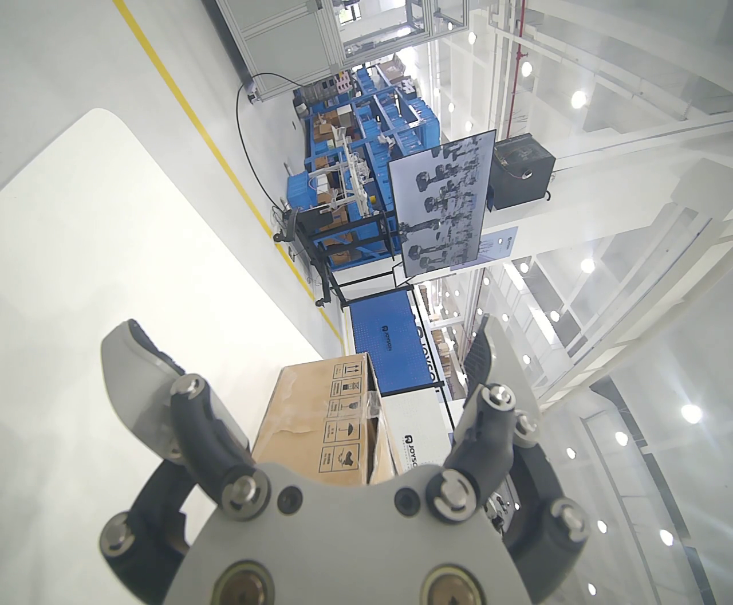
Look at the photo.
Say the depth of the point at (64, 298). Approximately 18.5 centimetres.
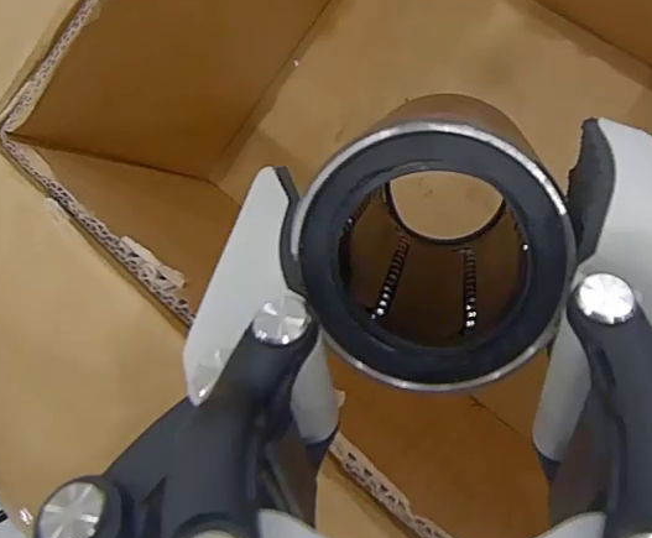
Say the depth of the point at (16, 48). Approximately 27.5 centimetres.
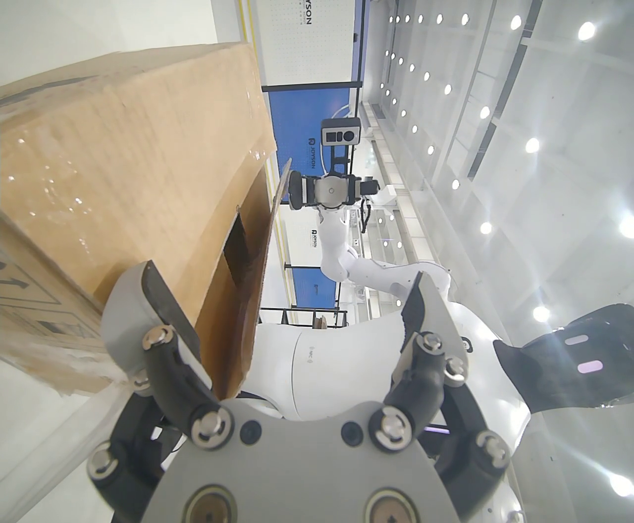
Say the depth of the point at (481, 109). Approximately 435.9 centimetres.
